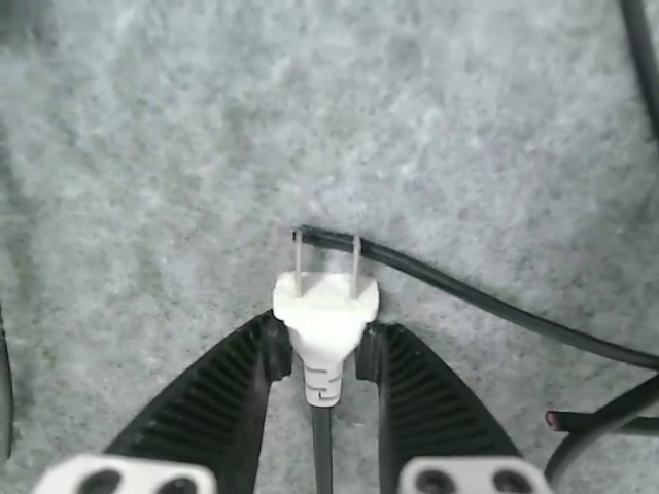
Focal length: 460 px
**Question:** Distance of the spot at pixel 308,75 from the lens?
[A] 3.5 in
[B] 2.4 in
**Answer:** A

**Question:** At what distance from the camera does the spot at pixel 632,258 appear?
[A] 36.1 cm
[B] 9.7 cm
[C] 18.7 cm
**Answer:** B

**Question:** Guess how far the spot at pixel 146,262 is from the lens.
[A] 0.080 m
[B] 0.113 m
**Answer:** B

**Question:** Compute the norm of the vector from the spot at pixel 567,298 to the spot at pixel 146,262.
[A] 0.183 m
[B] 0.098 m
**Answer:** B

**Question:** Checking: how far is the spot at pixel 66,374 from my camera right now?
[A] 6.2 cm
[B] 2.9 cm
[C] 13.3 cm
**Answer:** C

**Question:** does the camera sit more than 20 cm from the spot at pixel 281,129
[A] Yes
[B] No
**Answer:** B

